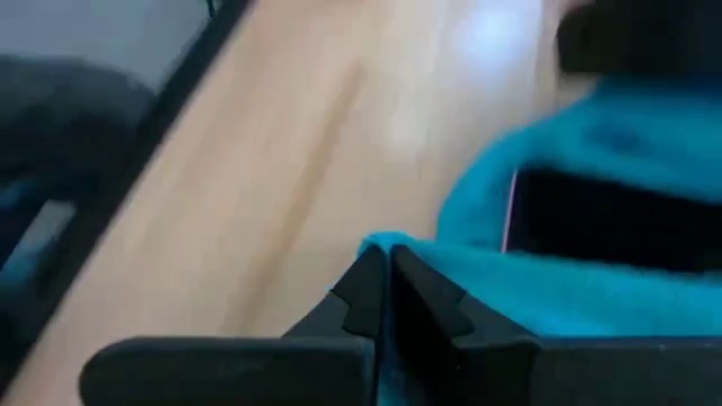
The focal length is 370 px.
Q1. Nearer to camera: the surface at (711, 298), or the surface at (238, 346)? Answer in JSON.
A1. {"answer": "surface at (238, 346)"}

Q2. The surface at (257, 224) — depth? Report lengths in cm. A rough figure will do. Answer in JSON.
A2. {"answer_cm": 15}

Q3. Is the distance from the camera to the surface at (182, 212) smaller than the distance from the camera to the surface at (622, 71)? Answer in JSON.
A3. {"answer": false}

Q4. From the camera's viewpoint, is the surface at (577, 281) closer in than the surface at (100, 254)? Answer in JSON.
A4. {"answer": true}

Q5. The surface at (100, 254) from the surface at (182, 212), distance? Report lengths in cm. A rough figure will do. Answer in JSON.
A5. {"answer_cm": 3}

